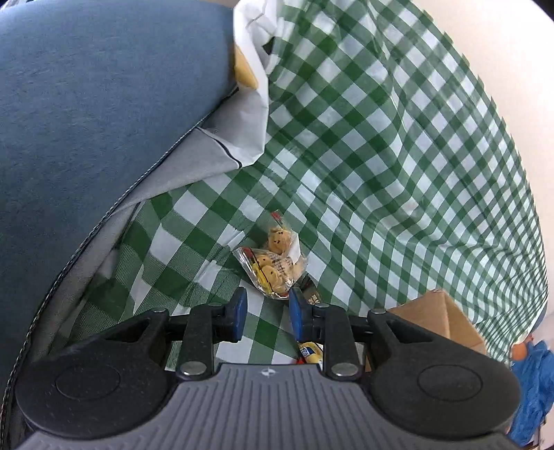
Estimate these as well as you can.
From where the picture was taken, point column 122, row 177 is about 7 in away.
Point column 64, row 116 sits 3 in from the camera.
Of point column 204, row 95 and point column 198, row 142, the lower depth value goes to point column 204, row 95.
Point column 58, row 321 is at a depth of 5 in.
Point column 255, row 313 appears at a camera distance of 10 in.
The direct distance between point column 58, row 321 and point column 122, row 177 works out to 5 in.
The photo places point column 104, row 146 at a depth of 5 in.
